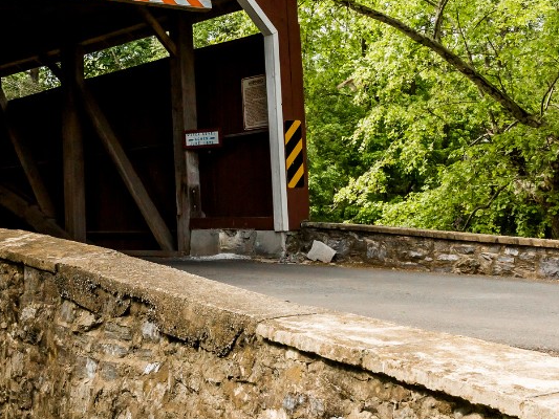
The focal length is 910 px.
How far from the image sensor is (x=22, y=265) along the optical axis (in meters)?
4.92

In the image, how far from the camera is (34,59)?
39.1 feet

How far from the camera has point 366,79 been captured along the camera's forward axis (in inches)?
566

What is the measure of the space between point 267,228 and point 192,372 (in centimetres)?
475

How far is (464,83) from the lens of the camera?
13.5m

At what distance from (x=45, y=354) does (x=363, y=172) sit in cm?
1452

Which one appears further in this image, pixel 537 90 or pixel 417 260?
pixel 537 90

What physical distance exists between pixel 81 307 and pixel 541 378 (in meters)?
2.47

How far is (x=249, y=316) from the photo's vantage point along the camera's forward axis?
3.38m

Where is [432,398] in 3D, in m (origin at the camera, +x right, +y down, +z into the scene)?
(0.43, 0.53, 2.68)

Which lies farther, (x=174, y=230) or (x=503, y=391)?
(x=174, y=230)

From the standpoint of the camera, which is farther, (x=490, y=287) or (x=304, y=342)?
(x=490, y=287)

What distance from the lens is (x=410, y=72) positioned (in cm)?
1326

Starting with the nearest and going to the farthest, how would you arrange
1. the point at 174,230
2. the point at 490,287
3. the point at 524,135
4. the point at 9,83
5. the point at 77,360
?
the point at 77,360, the point at 490,287, the point at 174,230, the point at 524,135, the point at 9,83

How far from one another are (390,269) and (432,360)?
498cm

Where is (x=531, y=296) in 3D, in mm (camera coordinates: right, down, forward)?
(1532, 530, 5874)

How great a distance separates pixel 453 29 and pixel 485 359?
1185 cm

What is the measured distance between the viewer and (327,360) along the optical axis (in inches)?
119

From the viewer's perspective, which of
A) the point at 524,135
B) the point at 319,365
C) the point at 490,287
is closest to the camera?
the point at 319,365

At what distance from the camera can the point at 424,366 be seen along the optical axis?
270 cm

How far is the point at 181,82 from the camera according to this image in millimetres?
8910

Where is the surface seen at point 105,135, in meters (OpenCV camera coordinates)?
(-1.84, -0.78, 9.42)

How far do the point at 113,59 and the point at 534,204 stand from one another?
11.0 metres
